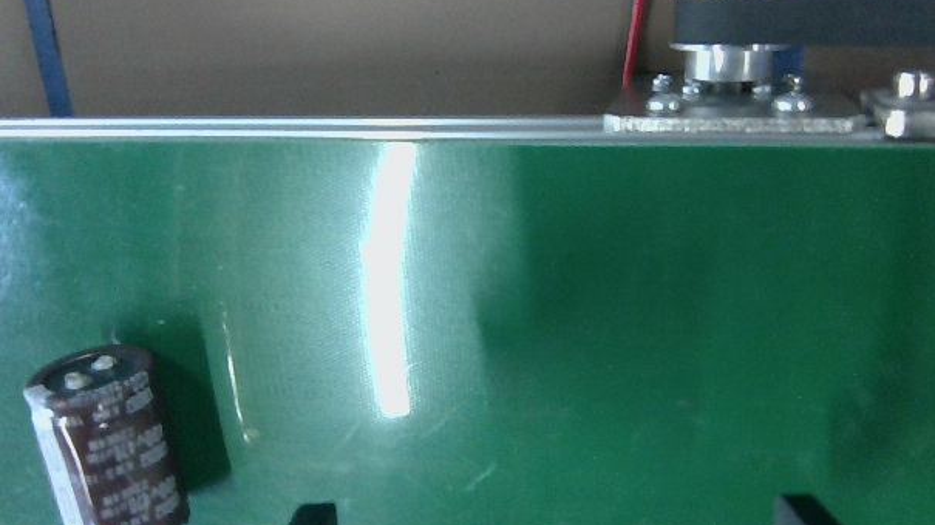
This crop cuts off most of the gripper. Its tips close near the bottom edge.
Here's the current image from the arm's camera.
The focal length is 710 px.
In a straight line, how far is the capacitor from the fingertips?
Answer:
The fingertips are 11.3 centimeters from the capacitor.
